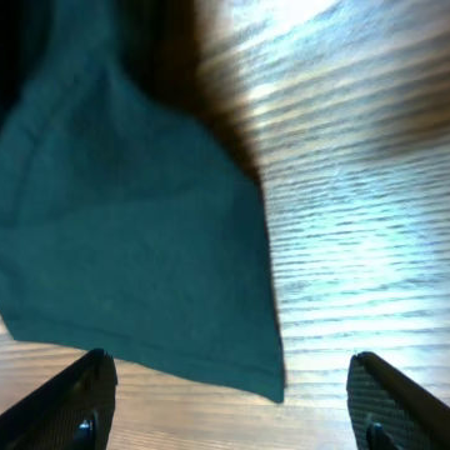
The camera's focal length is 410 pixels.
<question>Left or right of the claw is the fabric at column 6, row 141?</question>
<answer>Left, I think.</answer>
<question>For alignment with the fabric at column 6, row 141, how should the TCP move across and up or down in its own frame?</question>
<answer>The gripper should go 8.5 cm to the left and 3.6 cm up.</answer>
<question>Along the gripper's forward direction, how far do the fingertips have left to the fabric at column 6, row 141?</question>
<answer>Looks like 8.0 cm.</answer>
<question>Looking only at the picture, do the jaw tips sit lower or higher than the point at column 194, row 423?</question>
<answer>In the picture, the jaw tips appear higher than the point at column 194, row 423.</answer>
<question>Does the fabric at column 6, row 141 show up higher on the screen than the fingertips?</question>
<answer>Yes.</answer>
